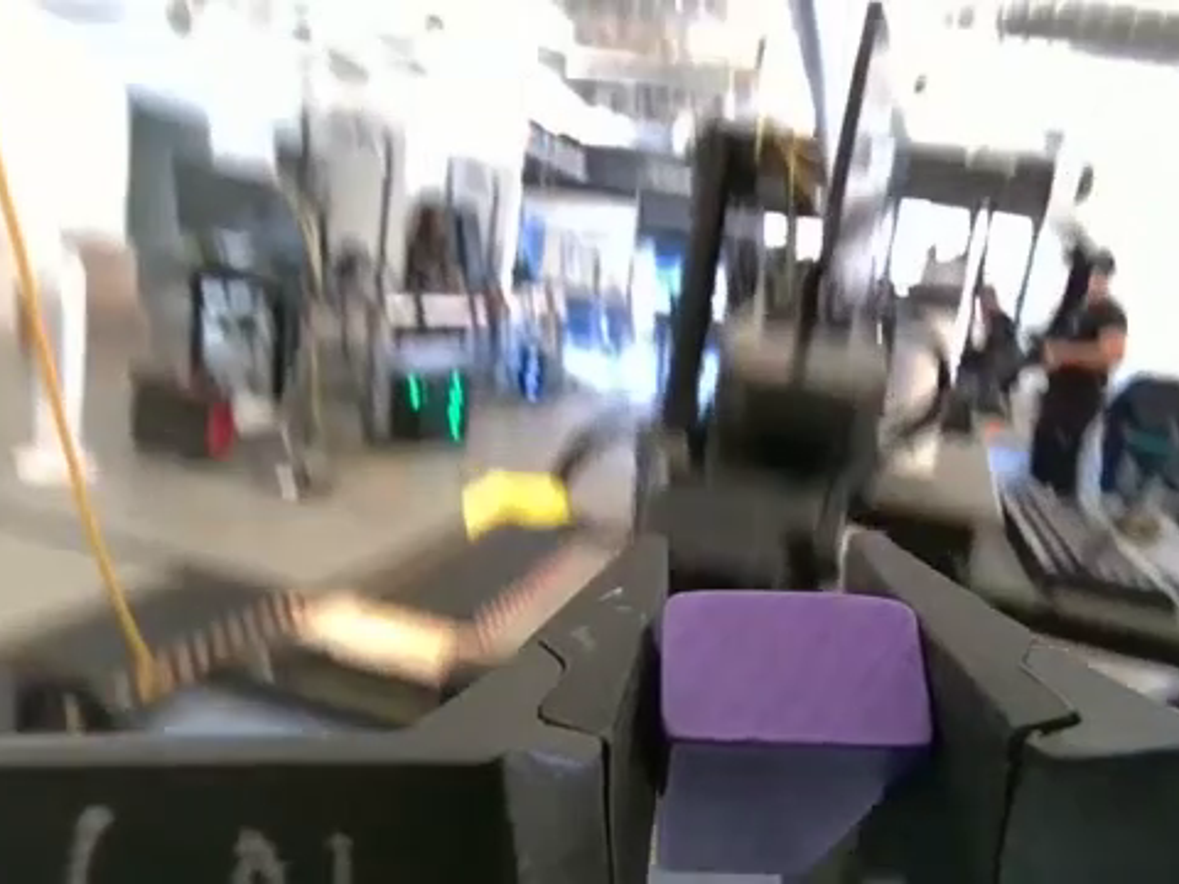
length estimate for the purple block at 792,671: 0.026 meters.
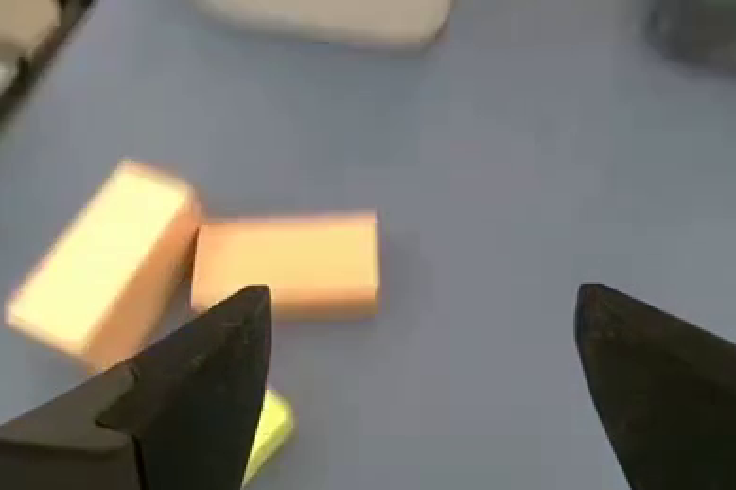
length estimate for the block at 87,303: 0.061 meters.
